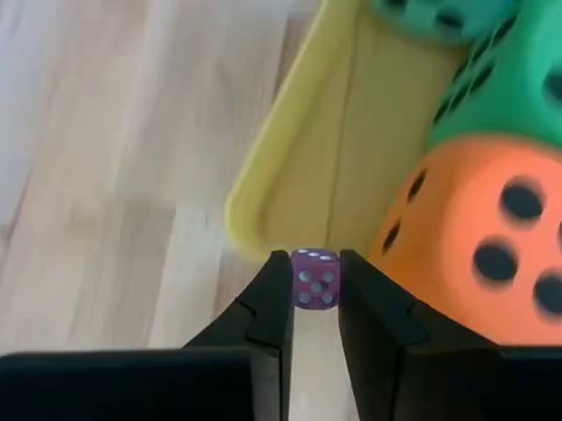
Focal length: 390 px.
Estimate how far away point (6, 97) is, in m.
0.228
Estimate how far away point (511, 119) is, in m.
0.156
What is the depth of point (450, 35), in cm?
22.3
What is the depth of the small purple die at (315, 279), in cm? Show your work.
Actual span ~ 1.7 cm
Edge pixels: (315, 248), (315, 309)
Span in pixels = 309 - 248 = 61 px
Distance from the camera = focal length * actual span / span in pixels = 390 * 1.7 / 61 = 10.9 cm
